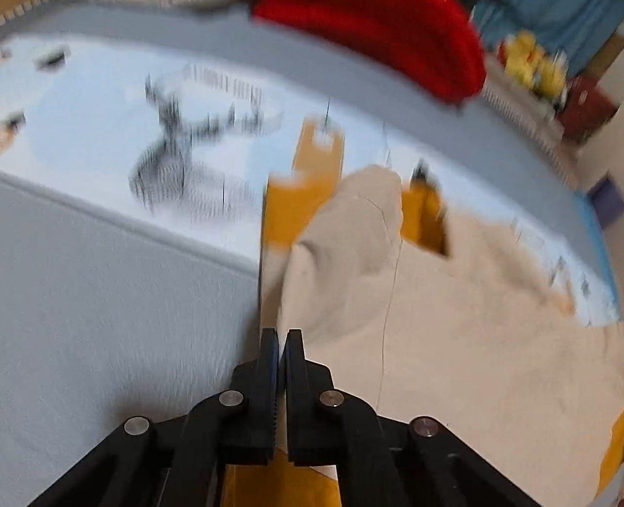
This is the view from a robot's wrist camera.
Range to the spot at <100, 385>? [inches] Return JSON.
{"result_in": 5.9}
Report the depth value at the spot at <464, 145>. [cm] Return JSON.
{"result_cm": 55.6}
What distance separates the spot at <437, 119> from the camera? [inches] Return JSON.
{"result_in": 22.4}
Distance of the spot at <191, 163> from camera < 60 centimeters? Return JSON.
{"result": true}
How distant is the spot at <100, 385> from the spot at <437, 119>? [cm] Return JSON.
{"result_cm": 69.1}
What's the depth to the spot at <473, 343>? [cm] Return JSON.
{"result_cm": 23.6}
